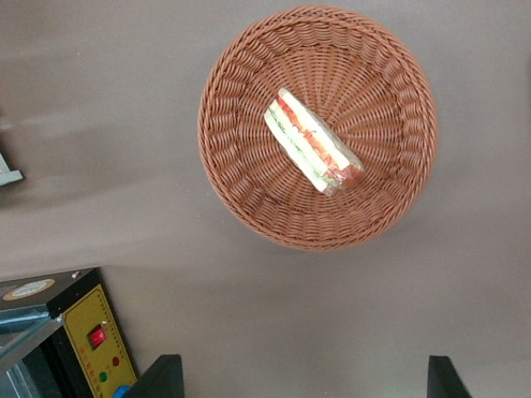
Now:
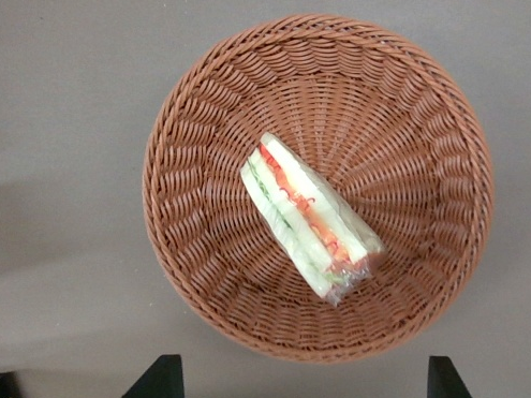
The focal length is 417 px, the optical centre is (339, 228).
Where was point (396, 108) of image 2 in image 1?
[372, 70]
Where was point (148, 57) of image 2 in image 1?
[196, 33]
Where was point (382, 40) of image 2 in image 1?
[360, 23]
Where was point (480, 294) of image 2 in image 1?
[434, 206]
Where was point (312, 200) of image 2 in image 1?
[314, 131]
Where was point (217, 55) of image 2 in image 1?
[249, 34]
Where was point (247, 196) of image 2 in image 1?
[268, 133]
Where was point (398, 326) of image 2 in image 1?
[374, 224]
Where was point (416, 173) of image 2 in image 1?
[387, 116]
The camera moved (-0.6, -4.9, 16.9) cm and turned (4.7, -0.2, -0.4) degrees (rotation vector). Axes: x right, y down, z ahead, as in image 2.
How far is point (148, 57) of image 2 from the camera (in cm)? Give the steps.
Same point in image 1: (196, 33)
Lens distortion: small
Corrected for the turn = (196, 33) rotated by (-4.7, 0.2, 0.4) degrees = (204, 72)
Shift in x = 204 - 148 = 56 px
Pixels from centre = 204 - 339 = -135 px
Depth = (focal length · move right - pixels from centre · move ahead) / shift = (417 · (-0.6) - (-135) · 16.9) / 56 = (-250.2 - (-2281.5)) / 56 = 2031.3 / 56 = 36.3 cm
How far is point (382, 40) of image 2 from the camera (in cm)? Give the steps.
Same point in image 1: (360, 23)
Lens distortion: small
Corrected for the turn = (360, 23) rotated by (-4.7, 0.2, 0.4) degrees = (362, 64)
Shift in y = 64 - 40 = 24 px
Pixels from centre = 64 - 228 = -164 px
Depth = (focal length · move down - pixels from centre · move ahead) / shift = (417 · (-4.9) - (-164) · 16.9) / 24 = (-2043.3 - (-2771.6)) / 24 = 728.3 / 24 = 30.3 cm
